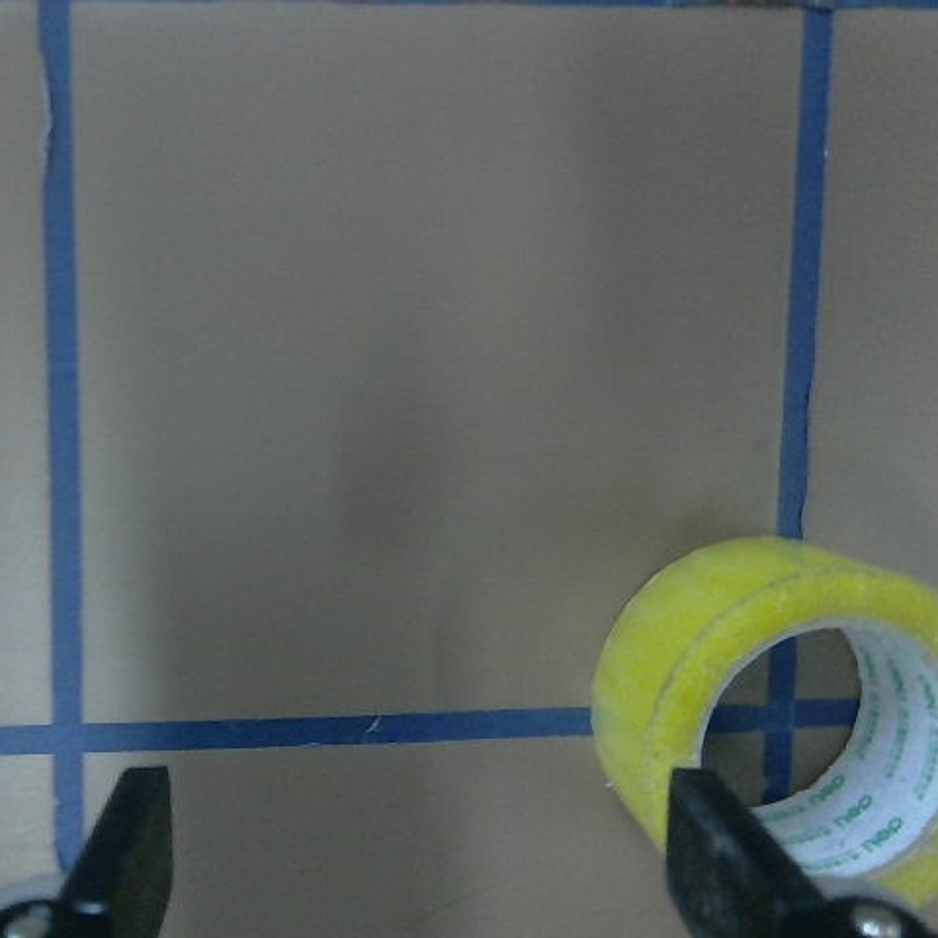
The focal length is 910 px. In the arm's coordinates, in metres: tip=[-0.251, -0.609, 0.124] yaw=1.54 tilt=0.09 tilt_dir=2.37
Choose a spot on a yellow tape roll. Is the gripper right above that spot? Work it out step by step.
Yellow tape roll: pixel (878, 819)
Going straight down, the gripper lands at: (358, 623)
Offset right in the image ≈ 0.163 m
Offset up in the image ≈ -0.062 m
Image right, in the arm's axes = (cos(yaw), sin(yaw)) = (cos(1.54), sin(1.54)) = (0.031, 1.000)
Image up, in the arm's axes = (-sin(yaw), cos(yaw)) = (-1.000, 0.031)
Move = offset right × image right + offset up × image up = 0.163 × (0.031, 1.000) + (-0.062) × (-1.000, 0.031) = (0.067, 0.161) m
Goal = tip + move = (-0.251, -0.609) + (0.067, 0.161) = (-0.184, -0.448) m
Length of the move = √(0.067² + 0.161²) = 0.174 m
Lined up (within 0.02 m)? 0.174 ≥ 0.02, so no
